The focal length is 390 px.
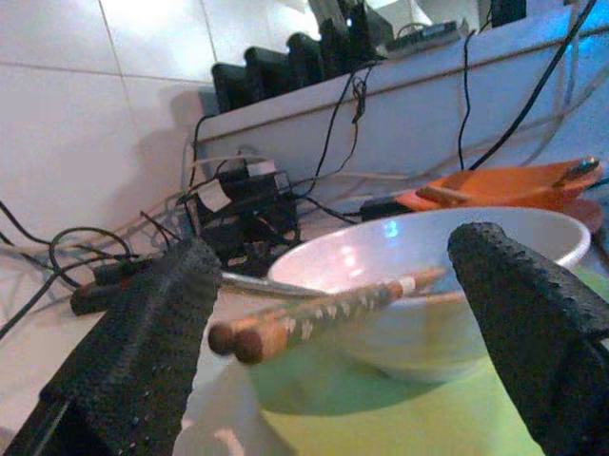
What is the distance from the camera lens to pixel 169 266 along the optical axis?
8.2cm

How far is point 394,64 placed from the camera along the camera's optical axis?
53.6 centimetres

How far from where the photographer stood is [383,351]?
16.0 cm

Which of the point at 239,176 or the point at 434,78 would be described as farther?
the point at 239,176

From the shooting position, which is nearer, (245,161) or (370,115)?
(370,115)

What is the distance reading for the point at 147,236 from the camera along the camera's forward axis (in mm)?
640

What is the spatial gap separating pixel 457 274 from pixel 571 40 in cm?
45.8

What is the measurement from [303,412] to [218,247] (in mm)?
288

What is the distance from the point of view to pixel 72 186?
0.55 meters

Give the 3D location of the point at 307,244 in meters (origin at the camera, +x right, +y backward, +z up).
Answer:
(0.001, -0.258, -0.012)

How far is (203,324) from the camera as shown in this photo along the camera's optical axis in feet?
0.30

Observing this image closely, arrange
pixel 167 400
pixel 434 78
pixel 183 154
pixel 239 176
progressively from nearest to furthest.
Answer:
1. pixel 167 400
2. pixel 434 78
3. pixel 239 176
4. pixel 183 154

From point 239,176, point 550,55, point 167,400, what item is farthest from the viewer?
point 239,176

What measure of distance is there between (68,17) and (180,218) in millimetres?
350

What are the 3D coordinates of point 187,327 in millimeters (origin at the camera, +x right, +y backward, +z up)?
(-25, -82, -22)

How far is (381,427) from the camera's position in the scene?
0.16 m

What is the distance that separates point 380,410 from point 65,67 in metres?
0.64

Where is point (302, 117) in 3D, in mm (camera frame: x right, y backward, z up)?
(-7, -643, 182)

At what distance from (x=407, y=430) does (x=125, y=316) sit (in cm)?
13.3

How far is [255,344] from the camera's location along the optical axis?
8.2cm

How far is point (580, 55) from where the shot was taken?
44.8 centimetres

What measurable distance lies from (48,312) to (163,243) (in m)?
0.22

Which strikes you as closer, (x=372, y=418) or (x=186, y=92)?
(x=372, y=418)
